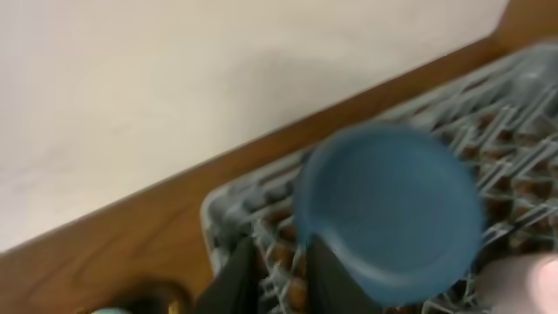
lateral offset of the bowl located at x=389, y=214 from the gripper fingers in inches? -> Right by 4.2 inches.
Tool tip moves 3 inches along its heading. Still short of the bowl afterwards? -> Yep.
